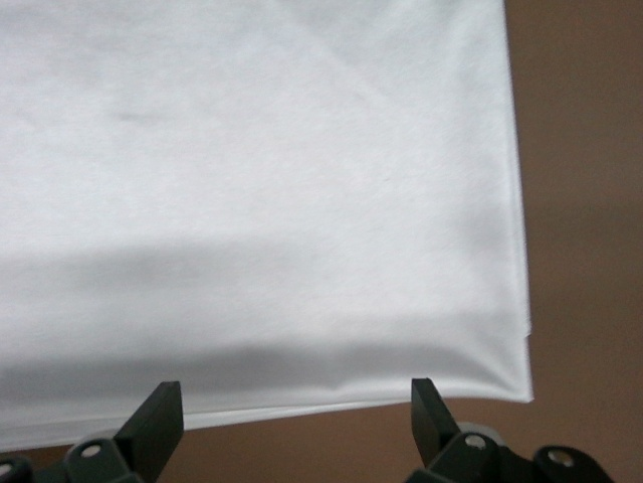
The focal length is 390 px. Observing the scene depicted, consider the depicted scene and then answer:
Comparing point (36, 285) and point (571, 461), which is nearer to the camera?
point (571, 461)

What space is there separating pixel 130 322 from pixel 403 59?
255 mm

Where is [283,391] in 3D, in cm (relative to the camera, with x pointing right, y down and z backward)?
(-2.7, 10.0, -26.1)

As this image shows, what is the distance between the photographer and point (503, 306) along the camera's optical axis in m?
0.267

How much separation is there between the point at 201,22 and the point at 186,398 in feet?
0.821

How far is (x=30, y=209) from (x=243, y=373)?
177mm

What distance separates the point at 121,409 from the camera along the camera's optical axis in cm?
25.7

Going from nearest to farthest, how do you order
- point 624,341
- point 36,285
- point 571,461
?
point 571,461
point 36,285
point 624,341

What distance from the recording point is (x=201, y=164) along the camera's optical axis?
0.260m

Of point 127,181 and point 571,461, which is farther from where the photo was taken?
point 127,181

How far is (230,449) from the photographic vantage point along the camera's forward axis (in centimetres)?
26.9

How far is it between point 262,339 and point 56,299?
0.138 meters

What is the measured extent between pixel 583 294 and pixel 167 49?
0.336m

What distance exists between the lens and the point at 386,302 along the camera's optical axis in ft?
0.872

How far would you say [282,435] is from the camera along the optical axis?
27.1 cm

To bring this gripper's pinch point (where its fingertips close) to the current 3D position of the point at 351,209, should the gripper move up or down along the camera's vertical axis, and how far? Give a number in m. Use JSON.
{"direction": "up", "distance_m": 0.082}

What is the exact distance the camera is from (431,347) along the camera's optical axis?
0.867 feet

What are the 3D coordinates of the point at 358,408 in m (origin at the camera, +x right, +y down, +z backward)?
(0.024, 0.116, -0.272)

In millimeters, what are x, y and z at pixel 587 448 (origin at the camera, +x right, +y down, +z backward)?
(194, 151, -284)

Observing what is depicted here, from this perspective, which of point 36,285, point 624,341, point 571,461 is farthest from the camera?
point 624,341

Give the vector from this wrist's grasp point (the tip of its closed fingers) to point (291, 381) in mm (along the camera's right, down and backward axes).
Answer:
(-11, 34, -97)

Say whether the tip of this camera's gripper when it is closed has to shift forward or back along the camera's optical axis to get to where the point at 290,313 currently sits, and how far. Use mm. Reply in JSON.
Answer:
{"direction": "forward", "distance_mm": 99}

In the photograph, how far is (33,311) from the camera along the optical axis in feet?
0.832

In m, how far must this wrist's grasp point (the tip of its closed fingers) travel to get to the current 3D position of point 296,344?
0.099

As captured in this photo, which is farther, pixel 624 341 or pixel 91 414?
pixel 624 341

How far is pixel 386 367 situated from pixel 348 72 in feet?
0.660

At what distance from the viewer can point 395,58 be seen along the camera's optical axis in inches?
10.35
